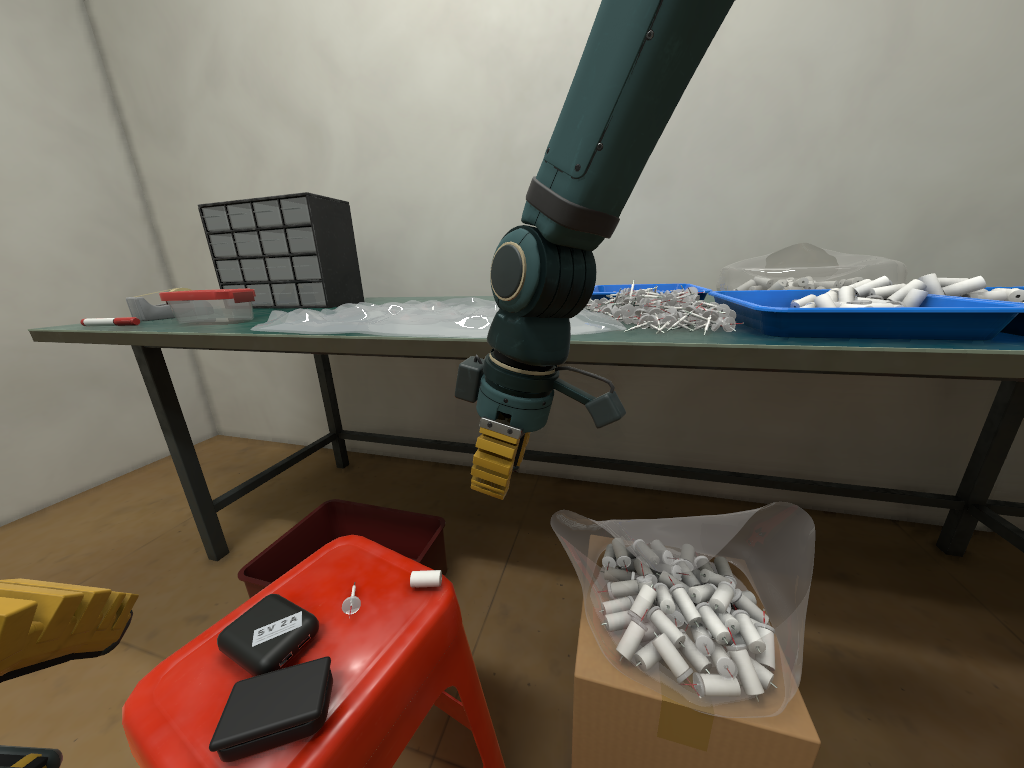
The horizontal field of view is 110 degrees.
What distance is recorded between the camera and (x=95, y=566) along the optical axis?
112.0cm

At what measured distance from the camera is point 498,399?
30.9 centimetres

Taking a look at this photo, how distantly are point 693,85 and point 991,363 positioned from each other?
1044mm

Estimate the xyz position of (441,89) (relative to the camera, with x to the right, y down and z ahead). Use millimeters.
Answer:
(-233, -972, 1185)

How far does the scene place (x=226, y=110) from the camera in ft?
4.657

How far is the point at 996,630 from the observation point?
33.02 inches

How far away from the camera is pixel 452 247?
1335 mm

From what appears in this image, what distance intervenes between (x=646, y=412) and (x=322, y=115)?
1.616 meters

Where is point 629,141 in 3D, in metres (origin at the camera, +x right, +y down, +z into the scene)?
(0.070, -0.145, 0.215)

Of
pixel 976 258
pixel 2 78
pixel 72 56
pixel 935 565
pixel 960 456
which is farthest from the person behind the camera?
pixel 72 56

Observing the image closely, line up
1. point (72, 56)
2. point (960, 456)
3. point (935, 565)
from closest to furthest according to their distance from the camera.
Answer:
point (935, 565) < point (960, 456) < point (72, 56)

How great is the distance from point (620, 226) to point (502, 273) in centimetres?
104.5

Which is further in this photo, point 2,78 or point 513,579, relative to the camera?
point 2,78

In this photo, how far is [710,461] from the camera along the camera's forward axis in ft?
4.302

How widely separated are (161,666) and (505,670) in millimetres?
641

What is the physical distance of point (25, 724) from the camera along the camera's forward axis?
2.372ft

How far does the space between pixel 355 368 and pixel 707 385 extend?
1438 mm

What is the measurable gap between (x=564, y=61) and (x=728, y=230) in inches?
27.71

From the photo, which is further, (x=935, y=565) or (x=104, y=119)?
(x=104, y=119)

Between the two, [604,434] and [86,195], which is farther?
[86,195]

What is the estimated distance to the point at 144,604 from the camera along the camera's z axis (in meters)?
0.982

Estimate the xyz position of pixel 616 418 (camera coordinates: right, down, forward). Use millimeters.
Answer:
(85, 28, 292)

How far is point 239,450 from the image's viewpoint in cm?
184.1
